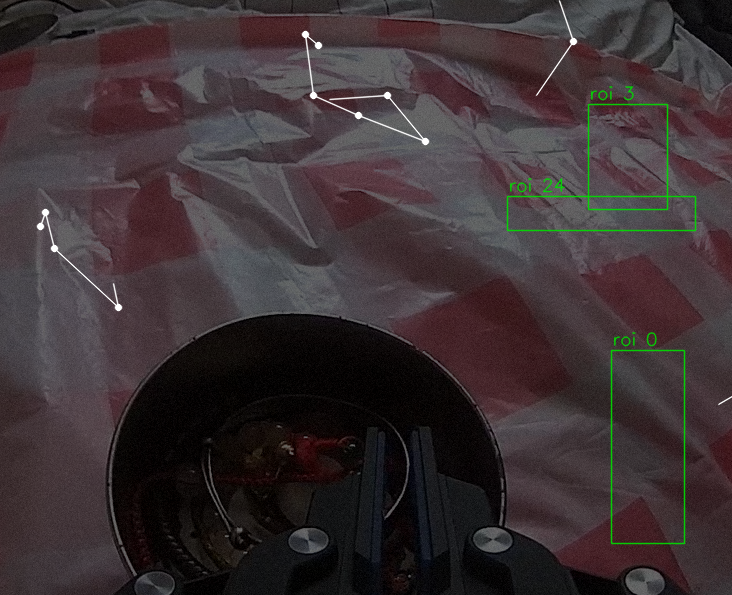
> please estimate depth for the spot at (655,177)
Around 33.9 centimeters
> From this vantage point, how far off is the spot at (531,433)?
Around 17.4 centimeters
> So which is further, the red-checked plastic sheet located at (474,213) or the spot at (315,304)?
The red-checked plastic sheet located at (474,213)
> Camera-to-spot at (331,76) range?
Around 32.7 centimeters
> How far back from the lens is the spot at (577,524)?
Around 15.0 centimeters
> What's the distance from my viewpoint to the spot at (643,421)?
Around 17.9 centimeters
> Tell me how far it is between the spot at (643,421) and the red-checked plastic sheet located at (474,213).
Around 13.1 centimeters
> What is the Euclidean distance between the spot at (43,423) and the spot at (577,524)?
Around 18.4 centimeters
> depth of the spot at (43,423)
Around 13.3 centimeters
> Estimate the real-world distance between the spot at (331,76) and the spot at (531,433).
Around 27.2 centimeters
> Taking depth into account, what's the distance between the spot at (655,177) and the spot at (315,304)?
Around 30.1 centimeters
